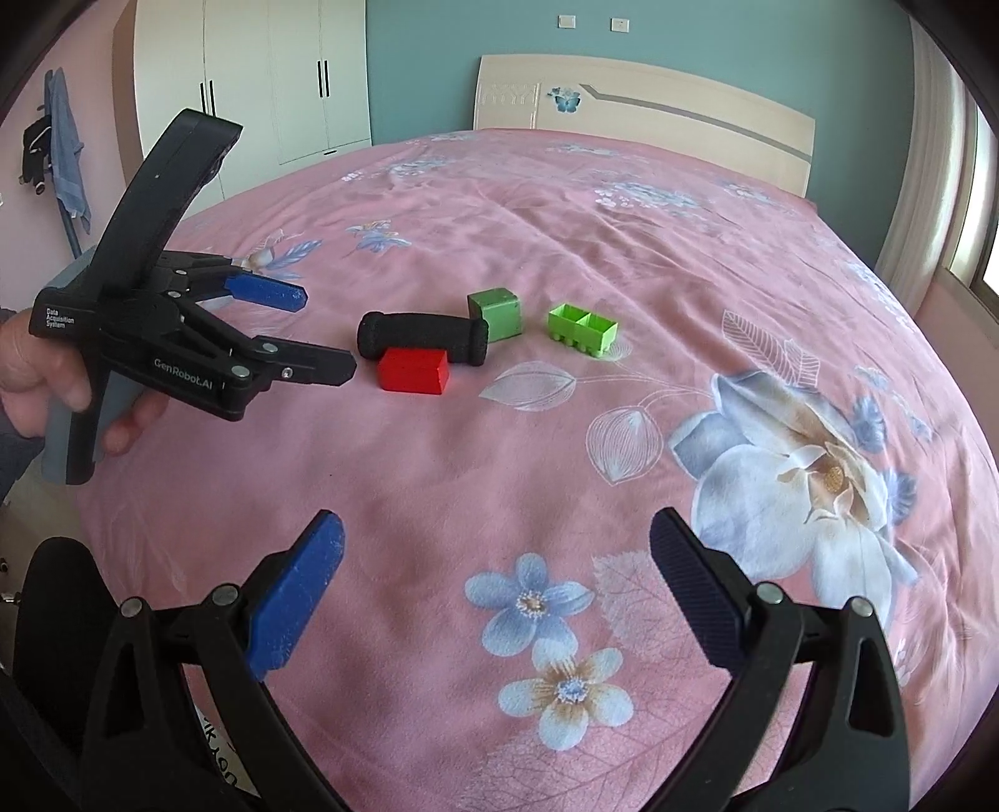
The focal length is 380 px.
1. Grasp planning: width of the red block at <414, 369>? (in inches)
1.1 in
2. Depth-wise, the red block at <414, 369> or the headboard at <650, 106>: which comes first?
The red block
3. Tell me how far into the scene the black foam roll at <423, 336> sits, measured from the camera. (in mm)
236 mm
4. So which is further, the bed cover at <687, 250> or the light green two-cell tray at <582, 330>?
The bed cover
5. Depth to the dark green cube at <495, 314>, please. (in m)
0.260 m
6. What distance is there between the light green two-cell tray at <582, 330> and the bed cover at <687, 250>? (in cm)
29.4 cm
